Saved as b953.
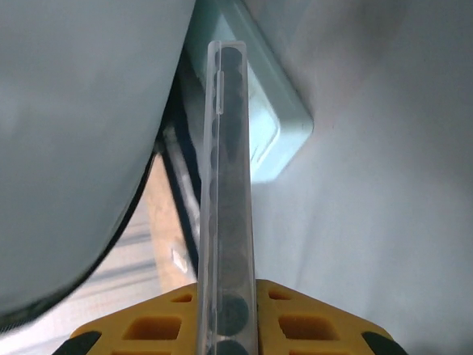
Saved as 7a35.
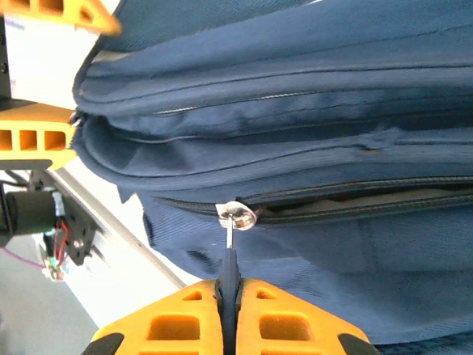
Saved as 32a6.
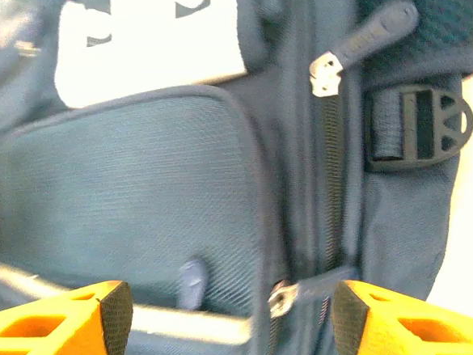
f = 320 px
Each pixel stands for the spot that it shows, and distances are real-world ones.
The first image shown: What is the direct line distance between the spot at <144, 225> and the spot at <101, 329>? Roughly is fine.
76 centimeters
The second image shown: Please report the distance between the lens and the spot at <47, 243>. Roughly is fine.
50 centimeters
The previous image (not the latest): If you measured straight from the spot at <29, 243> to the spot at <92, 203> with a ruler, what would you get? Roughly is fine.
22 centimeters
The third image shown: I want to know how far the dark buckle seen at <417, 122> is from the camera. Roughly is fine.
12 centimeters
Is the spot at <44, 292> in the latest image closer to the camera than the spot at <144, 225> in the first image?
yep
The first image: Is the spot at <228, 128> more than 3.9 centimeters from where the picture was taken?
yep
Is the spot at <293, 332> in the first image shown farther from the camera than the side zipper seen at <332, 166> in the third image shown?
nope
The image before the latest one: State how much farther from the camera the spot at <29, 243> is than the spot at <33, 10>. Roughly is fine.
41 centimeters
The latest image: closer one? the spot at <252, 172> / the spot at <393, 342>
the spot at <393, 342>
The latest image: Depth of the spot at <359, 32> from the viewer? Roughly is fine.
12 centimeters
